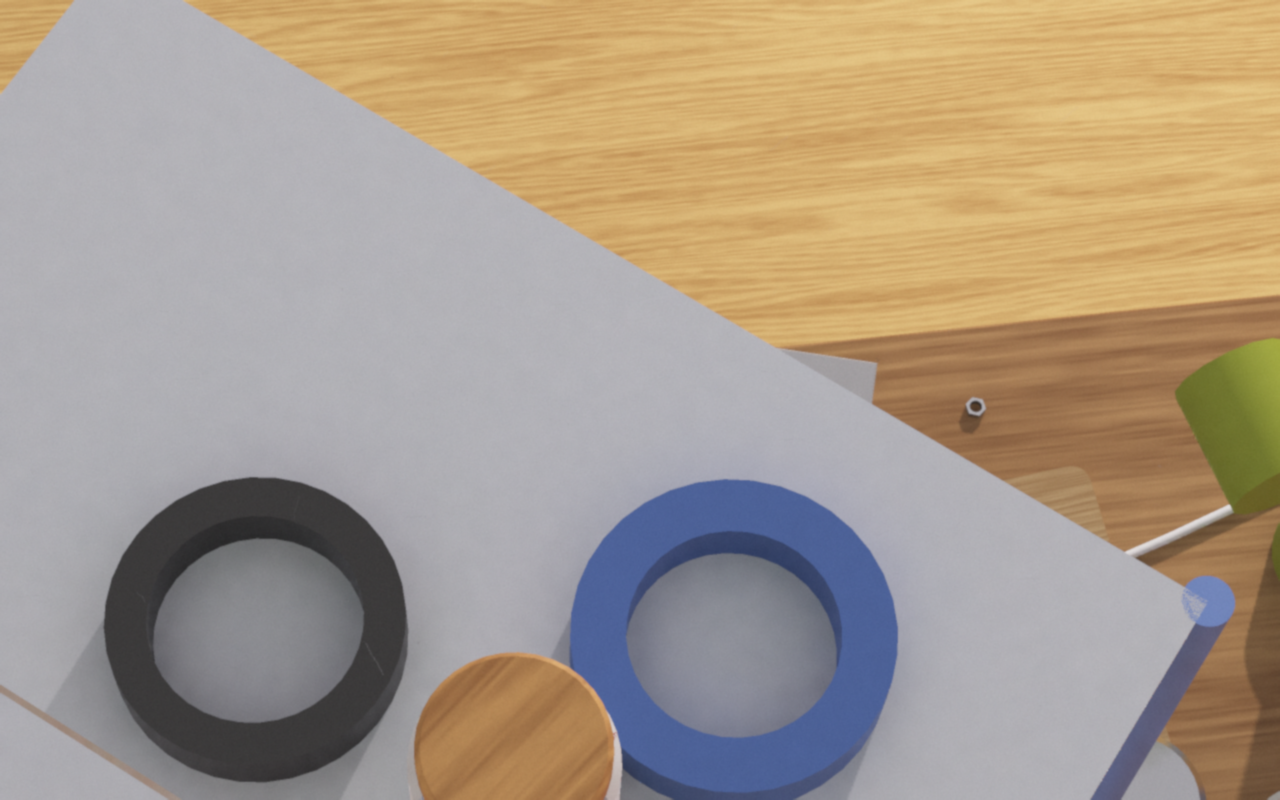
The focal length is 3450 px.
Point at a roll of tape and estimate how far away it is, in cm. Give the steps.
Pixel: (212, 530)
Edge pixels: (209, 485), (305, 773)
Apparent span = sqrt((305 - 209)**2 + (773 - 485)**2) = 304 px
Physical span ~ 10.8 cm
Distance = focal length * physical span / apparent span = 3450 * 10.8 / 304 = 122.6 cm
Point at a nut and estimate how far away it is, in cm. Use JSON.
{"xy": [977, 402], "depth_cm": 187.8}
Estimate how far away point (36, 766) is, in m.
1.492
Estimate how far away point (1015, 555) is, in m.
1.249
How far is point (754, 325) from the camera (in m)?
2.704
